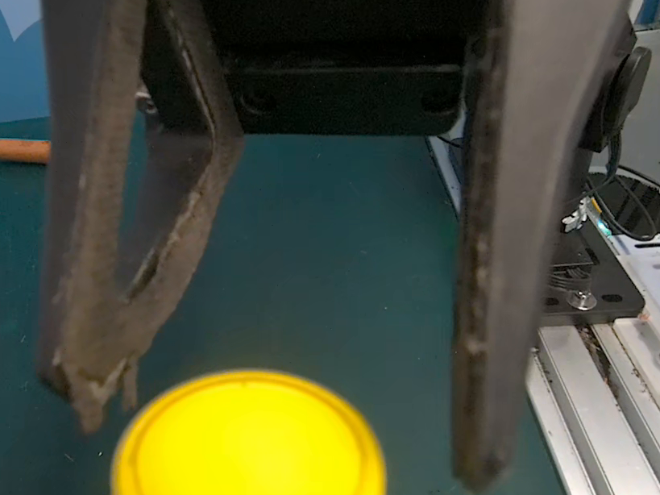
How far are the spot at (x=510, y=270) and the spot at (x=508, y=422) from each other? Answer in millimetres.
19
What's the z-distance of the spot at (x=510, y=270) from the camera? Answer in millimetres.
76
depth of the spot at (x=508, y=422)
Answer in millimetres.
80
What's the depth of the spot at (x=124, y=19) in this frame? Answer in millimetres.
84
is the spot at (x=539, y=423) more distant from the lens than the spot at (x=608, y=5)
(yes/no)
Yes
Work out how far the spot at (x=71, y=222) is from the camera's viewpoint. Answer in millimetres.
80
